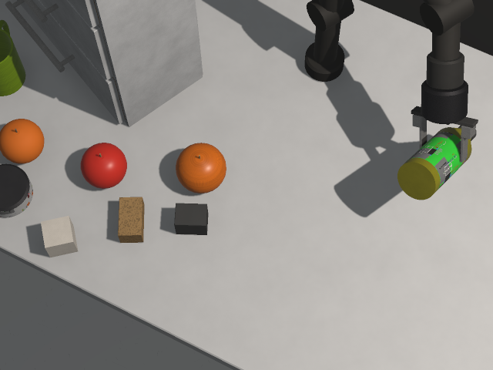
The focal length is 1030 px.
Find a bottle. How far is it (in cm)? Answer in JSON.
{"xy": [433, 164], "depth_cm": 152.1}
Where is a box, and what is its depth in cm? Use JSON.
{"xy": [131, 220], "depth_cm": 166.6}
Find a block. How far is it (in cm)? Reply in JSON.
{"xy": [59, 237], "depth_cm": 164.5}
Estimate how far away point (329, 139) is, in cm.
175.8
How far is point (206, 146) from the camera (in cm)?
167.8
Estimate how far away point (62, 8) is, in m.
1.579
